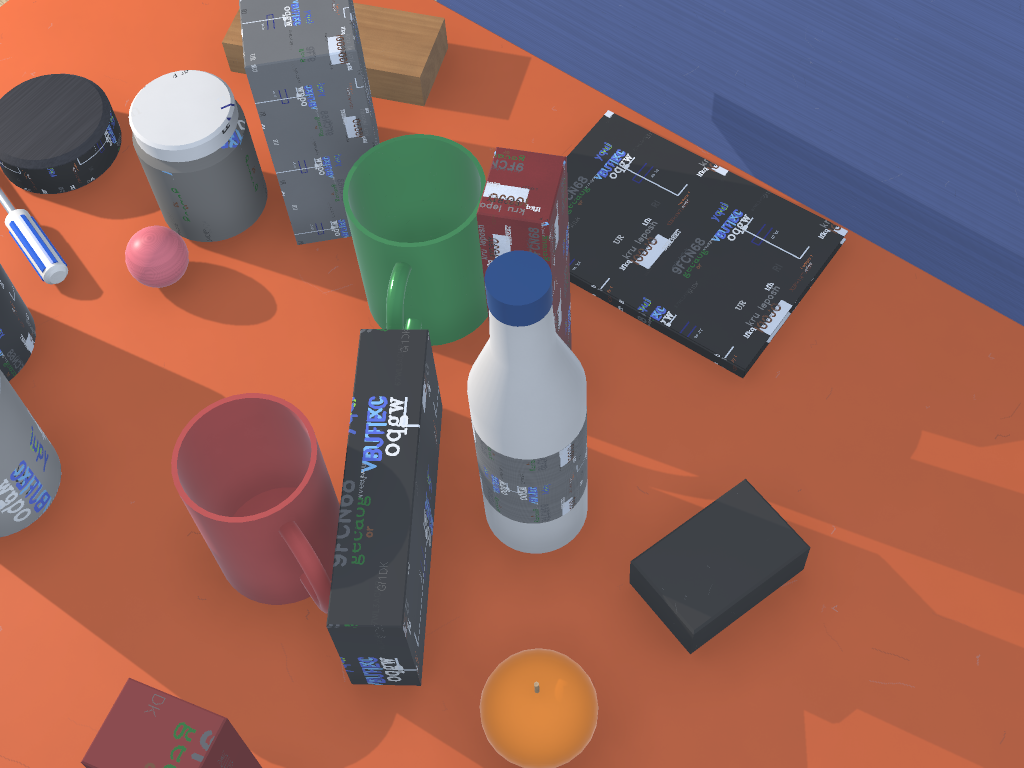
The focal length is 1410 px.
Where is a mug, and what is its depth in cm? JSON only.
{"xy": [414, 209], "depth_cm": 89.8}
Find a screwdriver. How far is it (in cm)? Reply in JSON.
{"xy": [34, 243], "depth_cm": 92.3}
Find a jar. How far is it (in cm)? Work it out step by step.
Location: (198, 155)
Endpoints: (165, 74), (233, 236)
Apparent size = √((233 − 165)² + (236 − 74)²) = 176 px
True size ≈ 11.1 cm
Depth = focal length × true size ÷ apparent size = 1410 × 11.1 ÷ 176 = 88.9 cm
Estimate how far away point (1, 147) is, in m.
0.94
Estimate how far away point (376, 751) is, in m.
0.76
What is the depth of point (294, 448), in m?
0.79
